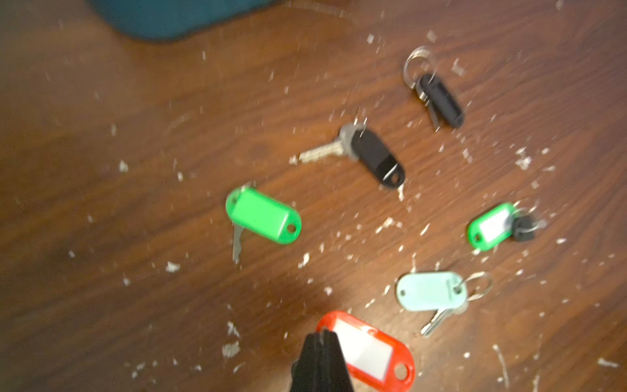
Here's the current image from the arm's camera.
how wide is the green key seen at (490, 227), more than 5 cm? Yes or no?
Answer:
no
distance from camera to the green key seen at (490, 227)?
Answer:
Estimated at 169 mm.
